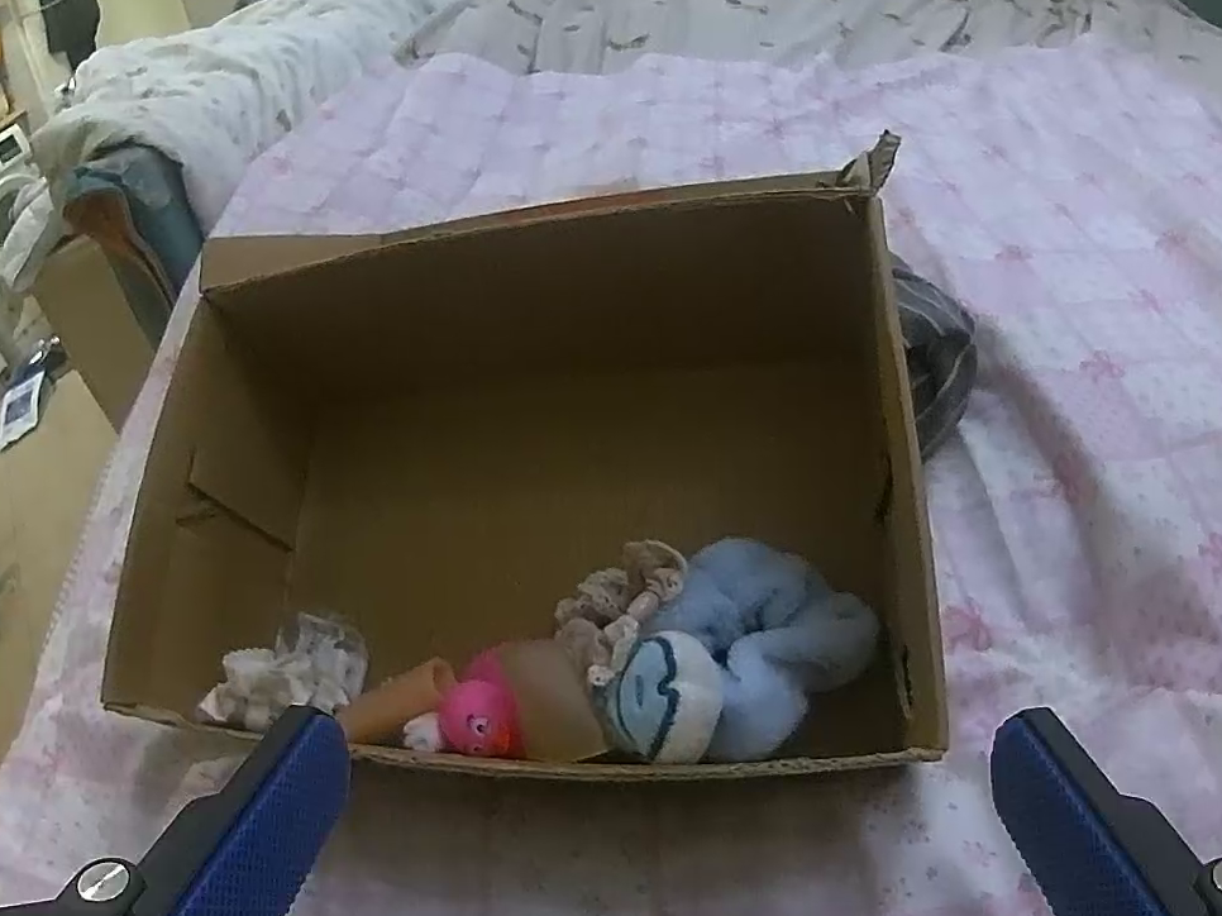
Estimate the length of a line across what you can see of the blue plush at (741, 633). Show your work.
Real span ≈ 6.3 cm
Endpoints: (686, 572), (808, 705)
Span in the image = √((808 - 686)² + (705 - 572)²) = 180 px
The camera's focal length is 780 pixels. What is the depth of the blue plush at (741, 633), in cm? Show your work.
Distance from the camera = focal length · real span / span in the image = 780 · 6.3 / 180 = 27.3 cm
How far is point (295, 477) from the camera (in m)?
0.354
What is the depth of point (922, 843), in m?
0.221
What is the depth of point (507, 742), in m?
0.255
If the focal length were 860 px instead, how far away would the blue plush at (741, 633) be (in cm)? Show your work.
Distance from the camera = focal length · real span / span in the image = 860 · 6.3 / 180 = 30.1 cm
